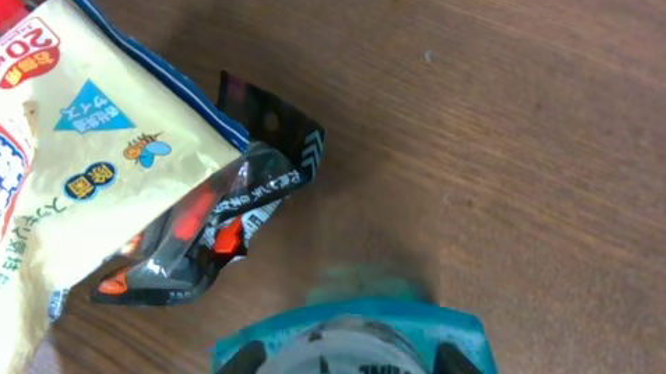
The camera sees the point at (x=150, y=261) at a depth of 20.6 cm.
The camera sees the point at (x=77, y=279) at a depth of 20.4 cm.
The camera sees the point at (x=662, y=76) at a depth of 24.9 cm.
